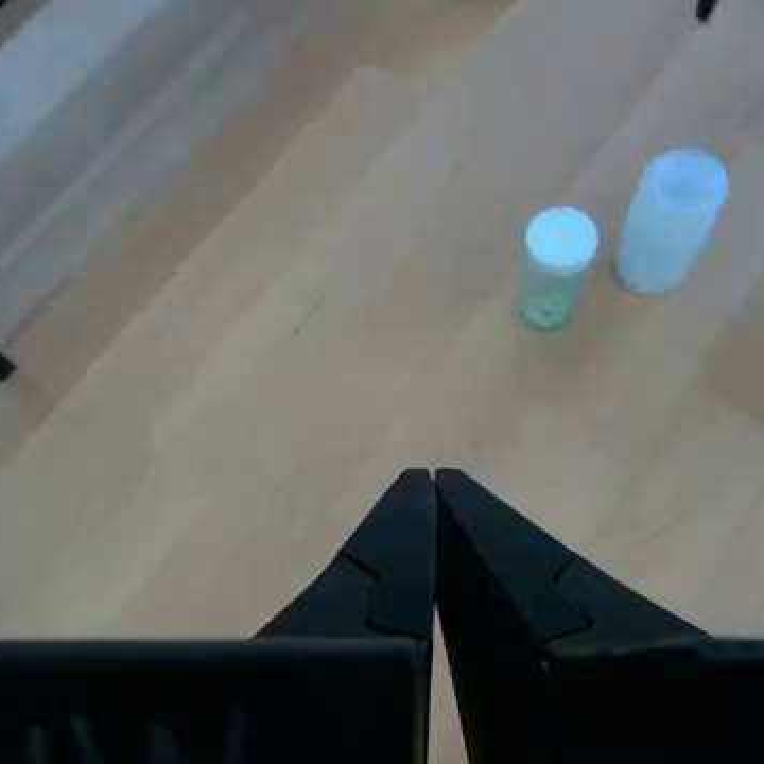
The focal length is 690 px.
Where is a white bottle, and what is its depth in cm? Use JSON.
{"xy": [682, 192], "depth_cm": 26.4}
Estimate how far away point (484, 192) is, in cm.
34.6
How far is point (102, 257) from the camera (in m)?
0.367
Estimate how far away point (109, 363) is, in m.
0.344
